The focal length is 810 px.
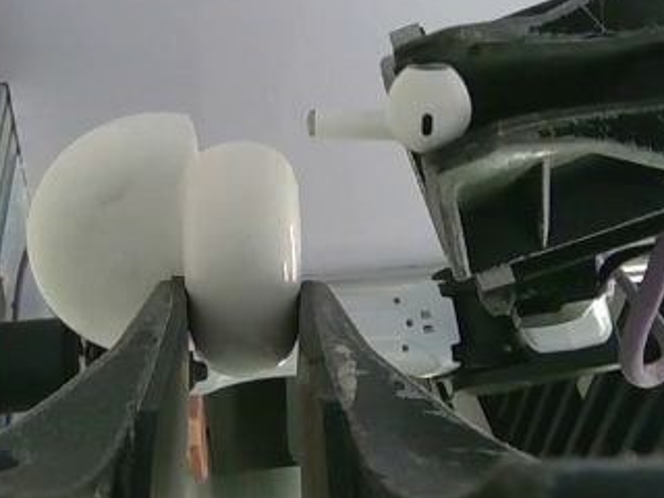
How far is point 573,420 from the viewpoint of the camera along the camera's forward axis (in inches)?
141.80

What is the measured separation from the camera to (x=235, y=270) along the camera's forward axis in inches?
5.30

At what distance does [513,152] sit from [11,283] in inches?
23.30

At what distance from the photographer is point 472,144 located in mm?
160

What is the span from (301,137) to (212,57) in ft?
0.456

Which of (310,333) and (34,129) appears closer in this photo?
(310,333)

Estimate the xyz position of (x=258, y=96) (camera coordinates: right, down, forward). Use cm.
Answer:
(-7.5, -15.5, 80.9)

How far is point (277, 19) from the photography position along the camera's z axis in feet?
2.482

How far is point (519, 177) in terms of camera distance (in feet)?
0.690

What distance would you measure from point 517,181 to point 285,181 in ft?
0.294

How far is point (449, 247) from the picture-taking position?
21.4 cm

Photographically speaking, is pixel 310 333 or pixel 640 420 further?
pixel 640 420

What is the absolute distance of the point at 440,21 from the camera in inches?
31.40

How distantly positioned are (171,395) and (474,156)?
9.1 cm

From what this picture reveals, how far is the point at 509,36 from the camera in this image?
168 mm

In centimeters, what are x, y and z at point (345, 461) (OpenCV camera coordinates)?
(0.1, 1.9, 7.5)

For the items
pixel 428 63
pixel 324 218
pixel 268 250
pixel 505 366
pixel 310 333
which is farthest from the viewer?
pixel 324 218

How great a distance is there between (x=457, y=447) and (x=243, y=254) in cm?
6.5

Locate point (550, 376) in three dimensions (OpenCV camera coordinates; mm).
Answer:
(152, 88, 592)

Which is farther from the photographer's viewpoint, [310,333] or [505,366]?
[505,366]

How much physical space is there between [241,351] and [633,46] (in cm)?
13.0

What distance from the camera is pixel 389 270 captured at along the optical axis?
1026mm

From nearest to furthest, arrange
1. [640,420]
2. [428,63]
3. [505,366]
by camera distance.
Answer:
1. [428,63]
2. [505,366]
3. [640,420]
